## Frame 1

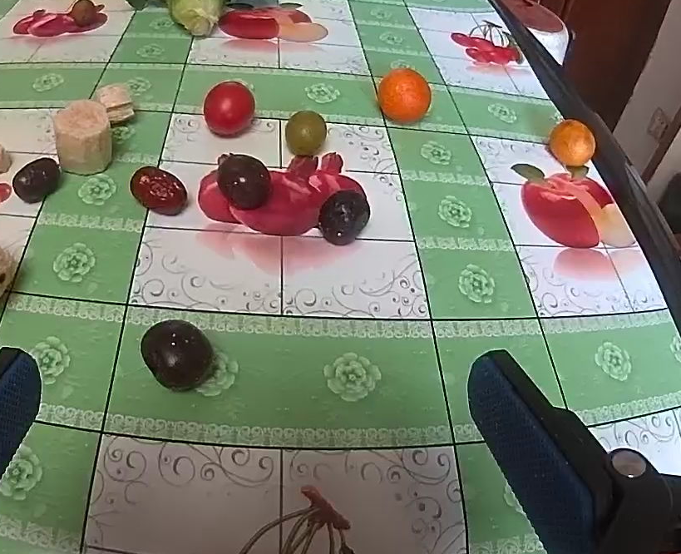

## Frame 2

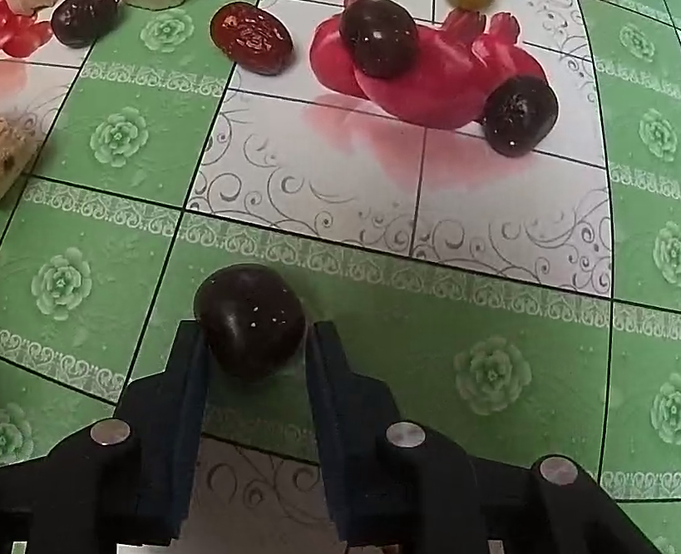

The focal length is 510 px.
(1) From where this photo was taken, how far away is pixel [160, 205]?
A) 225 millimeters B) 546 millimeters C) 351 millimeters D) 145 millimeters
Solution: D
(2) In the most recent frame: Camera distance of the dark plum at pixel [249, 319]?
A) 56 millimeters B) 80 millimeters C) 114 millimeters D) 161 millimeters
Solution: C
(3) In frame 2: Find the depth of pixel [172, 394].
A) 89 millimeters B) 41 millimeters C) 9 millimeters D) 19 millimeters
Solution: A
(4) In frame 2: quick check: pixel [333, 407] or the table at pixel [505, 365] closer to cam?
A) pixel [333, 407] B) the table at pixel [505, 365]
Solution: A
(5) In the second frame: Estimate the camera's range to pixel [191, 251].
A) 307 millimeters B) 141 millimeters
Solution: B
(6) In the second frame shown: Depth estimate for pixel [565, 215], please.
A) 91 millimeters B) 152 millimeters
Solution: B
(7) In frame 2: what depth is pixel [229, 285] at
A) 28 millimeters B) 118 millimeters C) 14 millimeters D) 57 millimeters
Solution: B
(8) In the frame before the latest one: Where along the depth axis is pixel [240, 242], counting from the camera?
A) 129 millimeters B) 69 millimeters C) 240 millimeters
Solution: C
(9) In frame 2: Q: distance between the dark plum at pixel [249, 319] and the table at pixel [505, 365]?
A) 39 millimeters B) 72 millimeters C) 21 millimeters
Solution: B
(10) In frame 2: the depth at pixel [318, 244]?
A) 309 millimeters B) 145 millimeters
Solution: B
